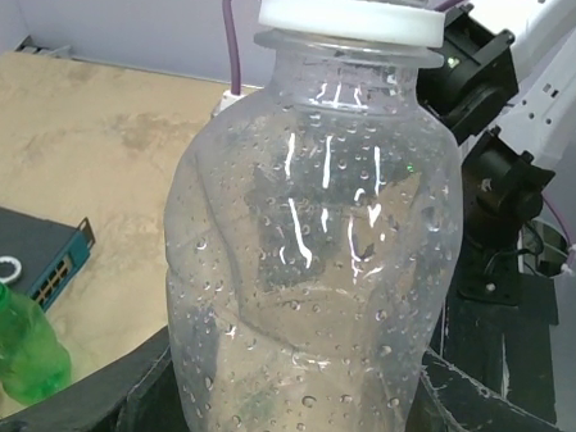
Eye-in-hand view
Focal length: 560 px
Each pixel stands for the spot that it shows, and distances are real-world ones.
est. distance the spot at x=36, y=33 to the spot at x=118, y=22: 0.17 meters
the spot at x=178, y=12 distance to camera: 0.89 meters
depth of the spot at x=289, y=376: 0.08 meters
